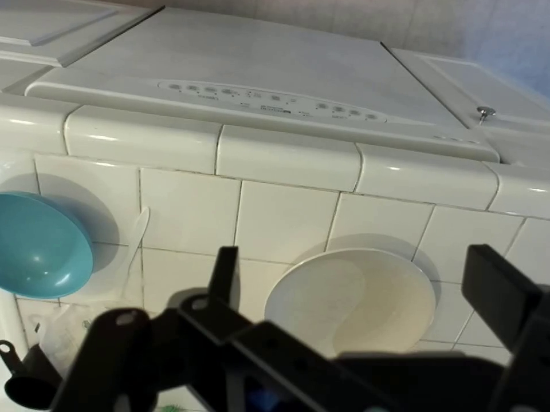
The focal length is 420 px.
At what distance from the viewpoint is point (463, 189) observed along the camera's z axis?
462 mm

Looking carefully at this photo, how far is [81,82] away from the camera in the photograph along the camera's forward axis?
0.503 meters

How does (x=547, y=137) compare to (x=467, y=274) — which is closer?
(x=467, y=274)

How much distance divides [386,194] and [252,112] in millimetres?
182

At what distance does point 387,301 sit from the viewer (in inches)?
21.42

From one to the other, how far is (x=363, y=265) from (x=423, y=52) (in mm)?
723

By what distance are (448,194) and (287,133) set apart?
19.2 cm

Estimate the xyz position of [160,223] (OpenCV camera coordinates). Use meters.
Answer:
(-0.135, 0.021, 0.494)

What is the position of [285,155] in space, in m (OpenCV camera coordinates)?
(0.011, -0.054, 0.445)

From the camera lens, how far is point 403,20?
3.379 feet

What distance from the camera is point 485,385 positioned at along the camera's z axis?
0.285 feet

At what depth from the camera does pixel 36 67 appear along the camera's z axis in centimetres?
53.9

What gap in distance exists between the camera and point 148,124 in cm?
44.5

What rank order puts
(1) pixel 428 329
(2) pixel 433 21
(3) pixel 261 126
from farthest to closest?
(2) pixel 433 21, (1) pixel 428 329, (3) pixel 261 126

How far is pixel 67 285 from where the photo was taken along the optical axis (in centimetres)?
49.2

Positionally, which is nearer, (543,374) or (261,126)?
(543,374)

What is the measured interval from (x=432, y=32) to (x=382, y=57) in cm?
25.0
